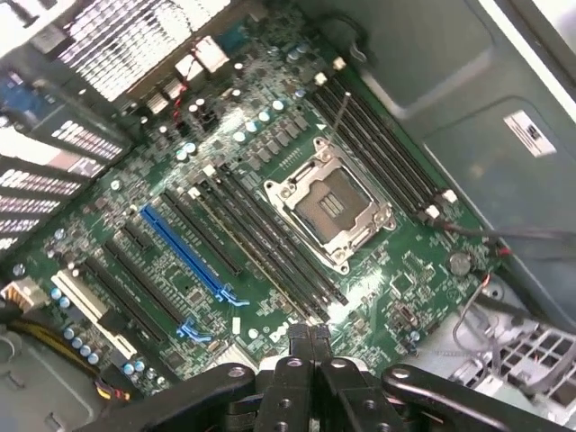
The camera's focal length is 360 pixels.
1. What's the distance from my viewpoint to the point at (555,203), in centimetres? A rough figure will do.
23 cm
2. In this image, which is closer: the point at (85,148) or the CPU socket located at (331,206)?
the point at (85,148)
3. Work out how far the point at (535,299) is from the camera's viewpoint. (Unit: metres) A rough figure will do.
0.34 m
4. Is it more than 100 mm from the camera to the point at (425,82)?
yes
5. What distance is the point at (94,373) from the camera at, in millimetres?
278 mm
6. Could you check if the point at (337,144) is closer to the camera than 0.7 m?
yes
